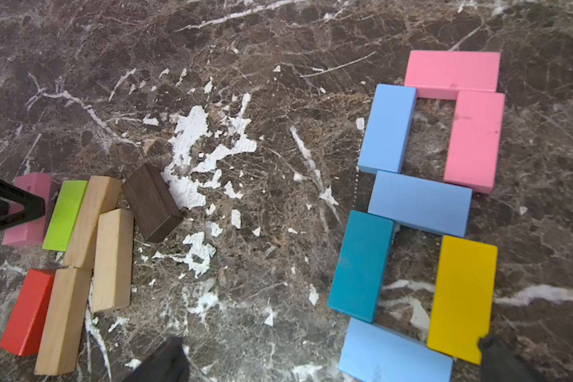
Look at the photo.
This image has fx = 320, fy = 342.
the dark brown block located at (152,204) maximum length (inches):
2.5
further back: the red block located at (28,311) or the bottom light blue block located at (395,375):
red block
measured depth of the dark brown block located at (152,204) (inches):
10.4
